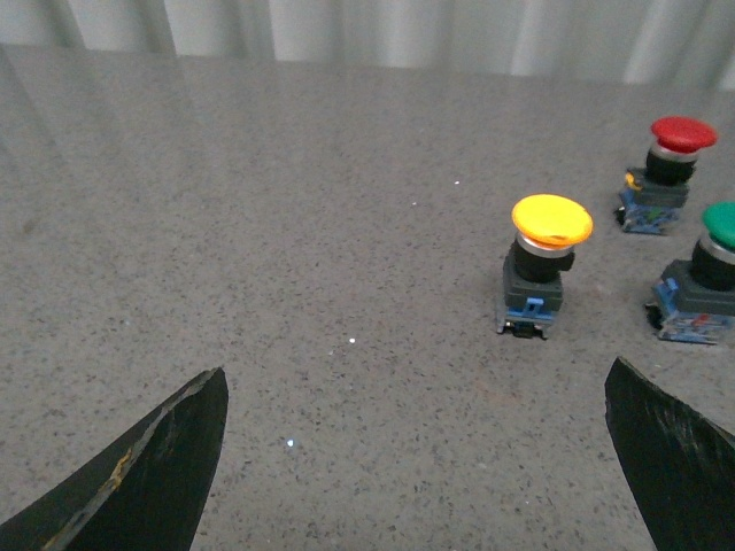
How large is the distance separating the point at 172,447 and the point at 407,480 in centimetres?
14.8

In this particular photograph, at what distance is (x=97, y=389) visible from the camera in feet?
0.791

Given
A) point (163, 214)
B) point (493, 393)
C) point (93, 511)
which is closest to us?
point (93, 511)

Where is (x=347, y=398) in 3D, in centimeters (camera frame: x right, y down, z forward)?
(-1.0, 6.0, 23.4)

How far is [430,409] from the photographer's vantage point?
0.229 m

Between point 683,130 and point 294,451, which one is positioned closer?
point 294,451

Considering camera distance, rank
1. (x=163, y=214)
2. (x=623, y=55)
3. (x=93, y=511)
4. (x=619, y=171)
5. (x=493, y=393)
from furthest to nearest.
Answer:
(x=623, y=55), (x=619, y=171), (x=163, y=214), (x=493, y=393), (x=93, y=511)

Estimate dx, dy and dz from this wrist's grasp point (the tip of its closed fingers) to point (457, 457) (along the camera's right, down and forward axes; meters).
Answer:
(0.033, 0.059, 0.108)

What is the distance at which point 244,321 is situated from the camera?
0.276m

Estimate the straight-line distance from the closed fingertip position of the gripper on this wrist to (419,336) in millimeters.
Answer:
164

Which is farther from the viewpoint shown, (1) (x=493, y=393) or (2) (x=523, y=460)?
(1) (x=493, y=393)

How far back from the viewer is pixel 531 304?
0.801 feet

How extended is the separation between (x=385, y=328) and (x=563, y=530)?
5.18 inches

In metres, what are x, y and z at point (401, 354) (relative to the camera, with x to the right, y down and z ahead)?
(0.019, 0.040, 0.255)

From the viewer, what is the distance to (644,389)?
89 mm

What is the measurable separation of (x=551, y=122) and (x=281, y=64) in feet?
1.275

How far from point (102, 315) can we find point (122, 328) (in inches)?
0.83

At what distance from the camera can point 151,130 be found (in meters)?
0.492

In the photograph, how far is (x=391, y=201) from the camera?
1.223ft

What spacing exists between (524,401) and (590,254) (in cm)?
14.1

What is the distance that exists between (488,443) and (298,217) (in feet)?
0.727

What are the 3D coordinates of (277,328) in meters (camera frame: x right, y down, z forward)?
(-0.053, 0.027, 0.270)

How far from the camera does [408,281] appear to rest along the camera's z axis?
300mm

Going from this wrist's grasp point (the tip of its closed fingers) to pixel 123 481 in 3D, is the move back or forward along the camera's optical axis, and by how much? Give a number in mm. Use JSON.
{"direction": "back", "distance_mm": 36}

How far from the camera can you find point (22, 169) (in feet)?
1.411

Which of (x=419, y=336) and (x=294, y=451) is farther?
(x=419, y=336)

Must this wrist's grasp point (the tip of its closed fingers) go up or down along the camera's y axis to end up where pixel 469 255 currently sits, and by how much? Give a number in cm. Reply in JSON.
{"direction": "up", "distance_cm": 4.0}
